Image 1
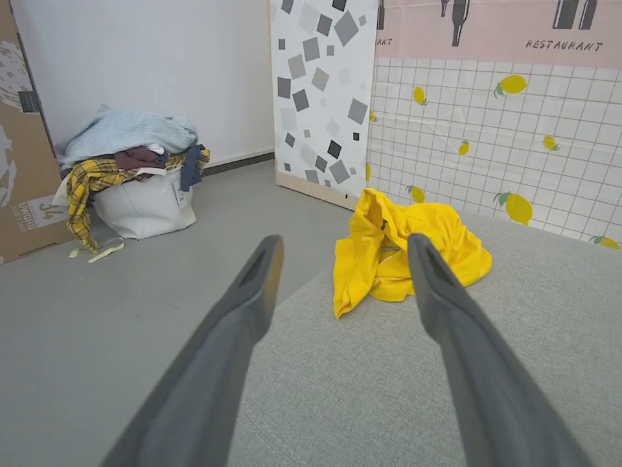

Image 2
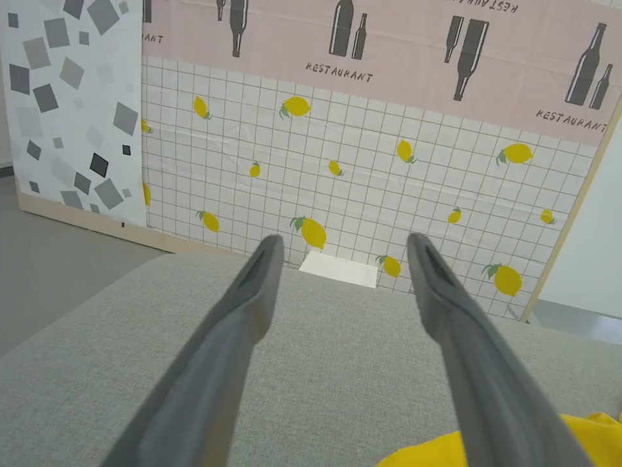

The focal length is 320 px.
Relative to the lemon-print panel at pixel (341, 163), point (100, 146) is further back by 14.8 cm.
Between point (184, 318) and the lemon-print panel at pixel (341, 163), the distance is 64.1 cm.
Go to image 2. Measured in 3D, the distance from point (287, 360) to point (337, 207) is 66.4 cm.
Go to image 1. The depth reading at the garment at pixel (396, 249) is 36.7 cm.
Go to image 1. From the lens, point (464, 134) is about 96.9 cm away.
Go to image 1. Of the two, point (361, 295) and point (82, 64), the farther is point (82, 64).
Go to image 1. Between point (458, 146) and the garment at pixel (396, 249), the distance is 79.5 cm.
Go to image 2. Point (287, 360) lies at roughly 30.3 cm from the camera.
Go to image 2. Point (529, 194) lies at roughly 79.1 cm from the camera.
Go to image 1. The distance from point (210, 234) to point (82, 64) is 80.4 cm.
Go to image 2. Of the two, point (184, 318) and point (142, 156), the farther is point (142, 156).
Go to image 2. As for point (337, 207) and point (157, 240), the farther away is point (157, 240).
